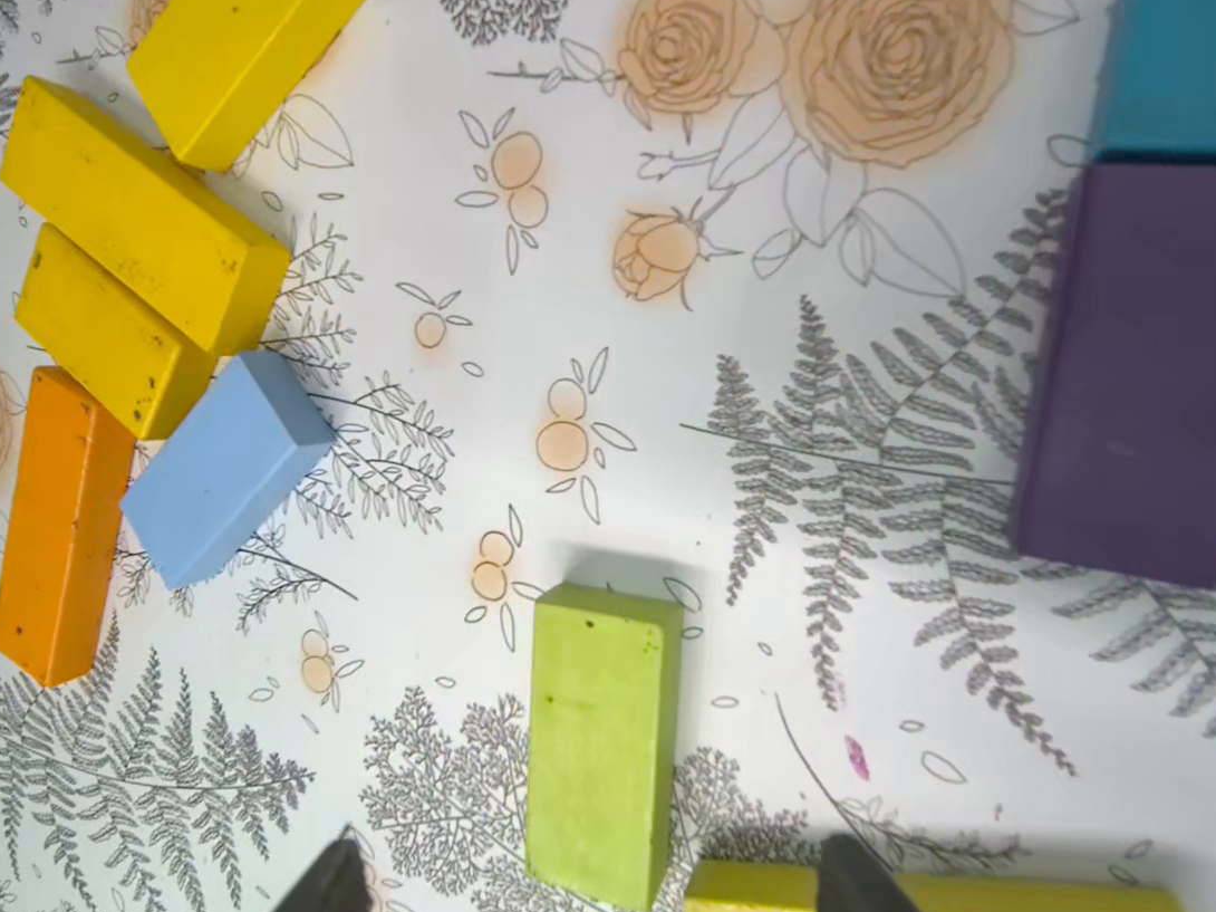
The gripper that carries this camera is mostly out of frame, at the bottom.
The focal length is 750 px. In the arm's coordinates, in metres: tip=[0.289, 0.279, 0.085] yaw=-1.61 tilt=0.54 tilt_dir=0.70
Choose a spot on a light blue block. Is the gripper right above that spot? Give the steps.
Light blue block: at (222, 470)
Spot straight below the gripper: (715, 673)
Offset right in the image ≈ -0.125 m
Offset up in the image ≈ 0.037 m
Image right, in the arm's axes = (cos(yaw), sin(yaw)) = (cos(-1.61), sin(-1.61)) = (-0.039, -0.999)
Image up, in the arm's axes = (-sin(yaw), cos(yaw)) = (0.999, -0.039)
Move = offset right × image right + offset up × image up = -0.125 × (-0.039, -0.999) + 0.037 × (0.999, -0.039) = (0.042, 0.123) m
Target = tip + move = (0.289, 0.279) + (0.042, 0.123) = (0.331, 0.402) m
Distance to move = √(0.042² + 0.123²) = 0.130 m
Lined up (within 0.02 m)? 0.130 ≥ 0.02, so no
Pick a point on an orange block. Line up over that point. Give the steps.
Orange block: at (55, 531)
Spot straight below the gripper: (715, 673)
Offset right in the image ≈ -0.193 m
Offset up in the image ≈ 0.017 m
Image right, in the arm's axes = (cos(yaw), sin(yaw)) = (cos(-1.61), sin(-1.61)) = (-0.039, -0.999)
Image up, in the arm's axes = (-sin(yaw), cos(yaw)) = (0.999, -0.039)
Move = offset right × image right + offset up × image up = -0.193 × (-0.039, -0.999) + 0.017 × (0.999, -0.039) = (0.025, 0.192) m
Target = tip + move = (0.289, 0.279) + (0.025, 0.192) = (0.314, 0.471) m
Distance to move = √(0.025² + 0.192²) = 0.194 m
Lined up already (within 0.02 m)? 0.194 ≥ 0.02, so no
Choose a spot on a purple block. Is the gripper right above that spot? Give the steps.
Purple block: at (1159, 370)
Spot straight below the gripper: (715, 673)
Offset right in the image ≈ 0.073 m
Offset up in the image ≈ 0.061 m
Image right, in the arm's axes = (cos(yaw), sin(yaw)) = (cos(-1.61), sin(-1.61)) = (-0.039, -0.999)
Image up, in the arm's axes = (-sin(yaw), cos(yaw)) = (0.999, -0.039)
Move = offset right × image right + offset up × image up = 0.073 × (-0.039, -0.999) + 0.061 × (0.999, -0.039) = (0.058, -0.075) m
Target = tip + move = (0.289, 0.279) + (0.058, -0.075) = (0.347, 0.204) m
Distance to move = √(0.058² + (-0.075)²) = 0.095 m
Lined up (within 0.02 m)? 0.095 ≥ 0.02, so no
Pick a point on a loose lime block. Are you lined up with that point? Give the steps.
Loose lime block: at (601, 738)
Spot straight below the gripper: (715, 673)
Offset right in the image ≈ -0.022 m
Offset up in the image ≈ -0.012 m
Image right, in the arm's axes = (cos(yaw), sin(yaw)) = (cos(-1.61), sin(-1.61)) = (-0.039, -0.999)
Image up, in the arm's axes = (-sin(yaw), cos(yaw)) = (0.999, -0.039)
Move = offset right × image right + offset up × image up = -0.022 × (-0.039, -0.999) + (-0.012) × (0.999, -0.039) = (-0.011, 0.022) m
Target = tip + move = (0.289, 0.279) + (-0.011, 0.022) = (0.278, 0.301) m
Distance to move = √((-0.011)² + 0.022²) = 0.025 m
Lined up (within 0.02 m)? 0.025 ≥ 0.02, so no
